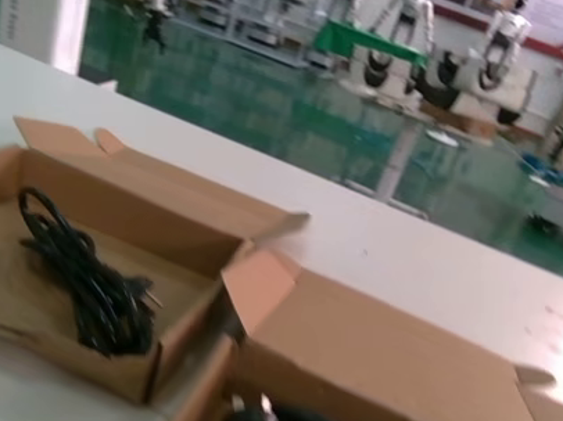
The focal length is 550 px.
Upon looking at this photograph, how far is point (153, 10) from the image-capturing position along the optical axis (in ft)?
7.650

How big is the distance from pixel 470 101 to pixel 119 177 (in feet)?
4.474

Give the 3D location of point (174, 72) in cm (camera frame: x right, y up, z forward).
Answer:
(-76.4, 98.3, 396.6)

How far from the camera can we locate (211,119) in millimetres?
3468

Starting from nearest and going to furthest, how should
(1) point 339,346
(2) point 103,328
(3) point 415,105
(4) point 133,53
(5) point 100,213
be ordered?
(2) point 103,328 → (1) point 339,346 → (5) point 100,213 → (3) point 415,105 → (4) point 133,53

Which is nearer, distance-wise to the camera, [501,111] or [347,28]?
[501,111]

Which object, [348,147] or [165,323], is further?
[348,147]

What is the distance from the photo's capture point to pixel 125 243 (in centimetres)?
51.0

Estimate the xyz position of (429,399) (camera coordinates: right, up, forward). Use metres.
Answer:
(0.106, -0.135, 0.378)

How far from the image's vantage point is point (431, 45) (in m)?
4.532

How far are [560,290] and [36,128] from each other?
0.692 m

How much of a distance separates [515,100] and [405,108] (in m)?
0.327

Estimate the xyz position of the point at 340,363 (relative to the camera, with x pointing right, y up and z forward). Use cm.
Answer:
(4.2, -10.9, 38.2)

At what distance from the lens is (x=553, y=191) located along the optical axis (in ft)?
9.448

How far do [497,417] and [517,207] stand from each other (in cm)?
326.3

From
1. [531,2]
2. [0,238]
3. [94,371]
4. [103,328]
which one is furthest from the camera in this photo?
[531,2]

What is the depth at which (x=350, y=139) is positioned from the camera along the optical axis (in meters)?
3.849

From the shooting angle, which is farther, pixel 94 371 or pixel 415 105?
pixel 415 105

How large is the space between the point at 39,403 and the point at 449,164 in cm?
372.5

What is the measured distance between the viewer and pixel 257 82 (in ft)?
14.316

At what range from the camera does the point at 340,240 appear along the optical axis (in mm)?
669

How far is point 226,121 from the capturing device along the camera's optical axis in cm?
352.0

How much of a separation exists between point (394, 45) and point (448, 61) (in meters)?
2.613
